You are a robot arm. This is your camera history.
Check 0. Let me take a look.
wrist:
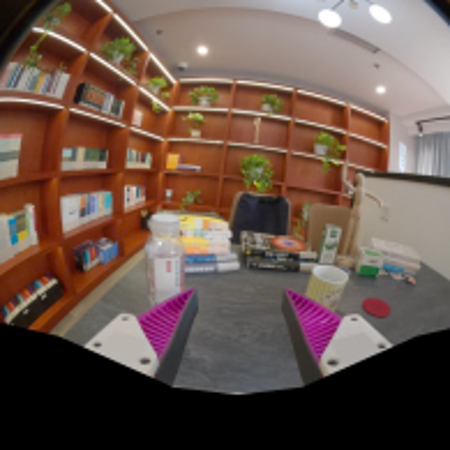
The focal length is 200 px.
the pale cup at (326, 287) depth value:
32.7 cm
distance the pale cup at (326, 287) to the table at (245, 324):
16.7 cm
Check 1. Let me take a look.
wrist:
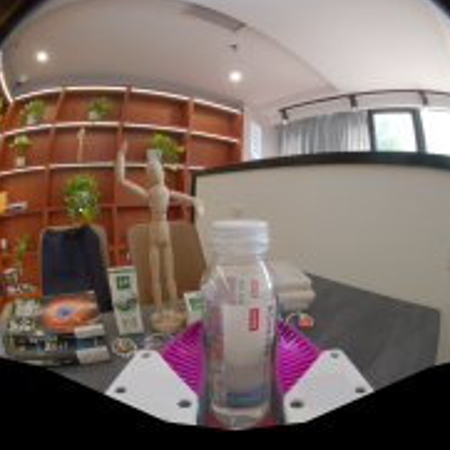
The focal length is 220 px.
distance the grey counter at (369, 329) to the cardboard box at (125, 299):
50.2 cm
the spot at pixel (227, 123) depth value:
281.9 cm
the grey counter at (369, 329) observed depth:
35.1 cm
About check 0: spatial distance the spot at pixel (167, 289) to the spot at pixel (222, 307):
15.0 cm
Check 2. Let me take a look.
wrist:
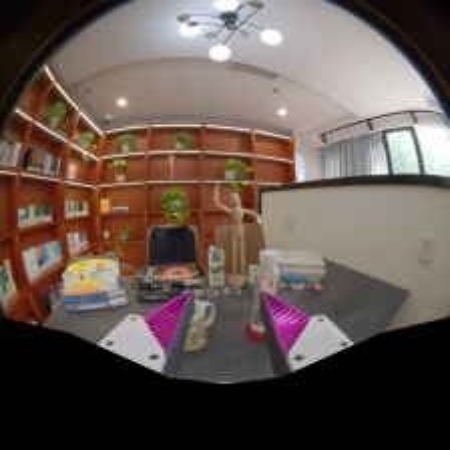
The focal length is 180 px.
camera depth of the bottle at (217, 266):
59.0 cm
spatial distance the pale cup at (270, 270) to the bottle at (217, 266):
29.0 cm
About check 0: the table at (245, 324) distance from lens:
35.3 cm
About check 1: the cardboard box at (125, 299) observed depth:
35.1 cm
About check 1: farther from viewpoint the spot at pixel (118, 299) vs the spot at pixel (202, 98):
The spot at pixel (202, 98)
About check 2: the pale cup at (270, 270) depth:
32.9 cm
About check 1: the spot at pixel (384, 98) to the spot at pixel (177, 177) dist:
259.9 cm
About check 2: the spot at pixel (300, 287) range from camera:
55.0 cm
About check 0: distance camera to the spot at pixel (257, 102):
228.5 cm
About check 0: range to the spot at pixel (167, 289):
29.9 cm
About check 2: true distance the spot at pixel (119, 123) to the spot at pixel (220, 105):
158.4 cm
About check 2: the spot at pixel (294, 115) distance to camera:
214.8 cm
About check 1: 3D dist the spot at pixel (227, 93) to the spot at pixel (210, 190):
192.8 cm
